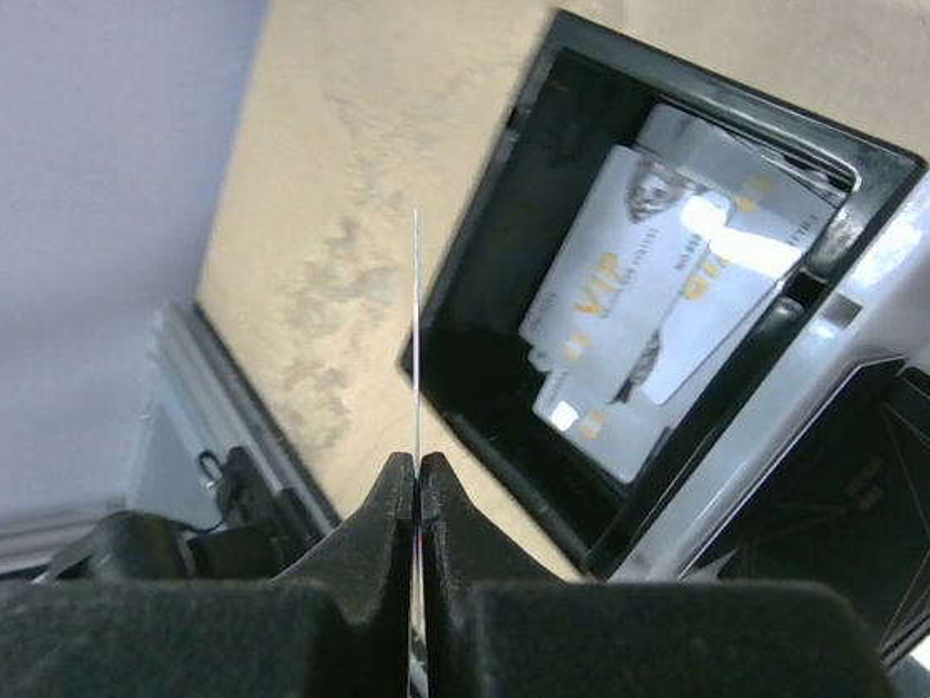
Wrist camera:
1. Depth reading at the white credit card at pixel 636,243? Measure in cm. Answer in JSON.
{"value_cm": 24.8}
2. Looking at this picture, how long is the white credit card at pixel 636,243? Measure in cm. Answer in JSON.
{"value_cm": 8.3}
